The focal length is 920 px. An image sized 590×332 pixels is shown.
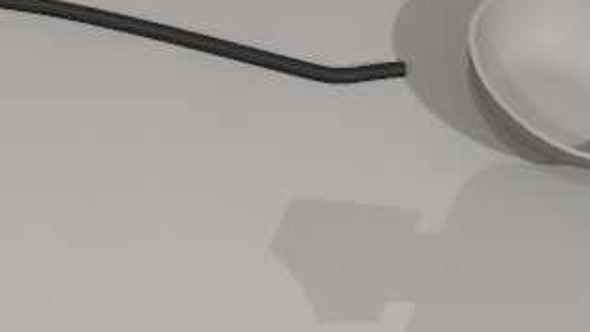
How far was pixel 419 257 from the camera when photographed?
0.352 m

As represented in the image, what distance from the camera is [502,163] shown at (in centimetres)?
39.1

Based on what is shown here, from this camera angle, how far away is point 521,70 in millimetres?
422

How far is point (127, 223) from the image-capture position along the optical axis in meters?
0.325

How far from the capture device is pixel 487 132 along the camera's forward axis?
39.9 cm

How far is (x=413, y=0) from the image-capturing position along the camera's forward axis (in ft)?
1.434
